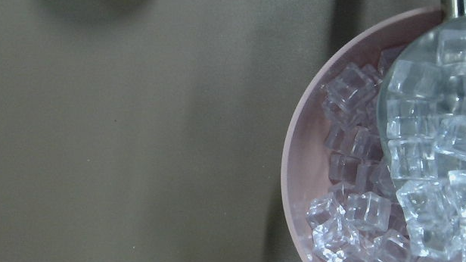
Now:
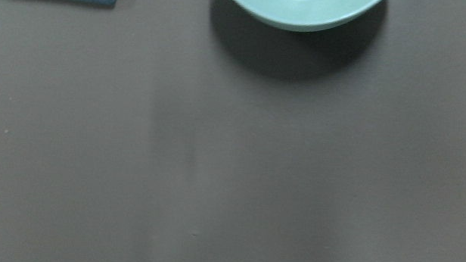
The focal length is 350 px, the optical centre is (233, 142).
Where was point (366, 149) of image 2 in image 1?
[129, 84]
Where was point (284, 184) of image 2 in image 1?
[63, 106]
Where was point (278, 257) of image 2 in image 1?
[52, 165]
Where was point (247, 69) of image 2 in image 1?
[49, 10]
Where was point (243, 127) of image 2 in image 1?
[39, 57]
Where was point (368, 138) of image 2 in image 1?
[132, 75]
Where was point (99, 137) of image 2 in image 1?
out of view
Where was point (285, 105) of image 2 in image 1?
[73, 43]
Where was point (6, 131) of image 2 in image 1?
out of view
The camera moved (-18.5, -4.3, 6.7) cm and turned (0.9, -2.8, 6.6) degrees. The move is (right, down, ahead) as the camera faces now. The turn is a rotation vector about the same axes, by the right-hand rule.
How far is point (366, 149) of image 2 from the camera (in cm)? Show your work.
In image 1: (129, 84)
Lens distortion: small
Without the rotation = (129, 84) rotated by (-0.9, 2.8, -6.6) degrees = (142, 102)
Shift in x = 142 − 366 = -224 px
Pixels from centre = 142 − 233 = -91 px
Depth = (focal length × move right − pixels from centre × move ahead) ÷ shift = (350 × (-18.5) − (-91) × 6.7) ÷ (-224) = (-6475 − (-609.7)) ÷ (-224) = -5865.3 ÷ (-224) = 26.2 cm
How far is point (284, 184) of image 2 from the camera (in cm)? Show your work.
In image 1: (63, 106)
Lens distortion: small
Without the rotation = (63, 106) rotated by (-0.9, 2.8, -6.6) degrees = (81, 131)
Shift in x = 81 − 284 = -203 px
Pixels from centre = 81 − 233 = -152 px
Depth = (focal length × move right − pixels from centre × move ahead) ÷ shift = (350 × (-18.5) − (-152) × 6.7) ÷ (-203) = (-6475 − (-1018.4)) ÷ (-203) = -5456.6 ÷ (-203) = 26.9 cm
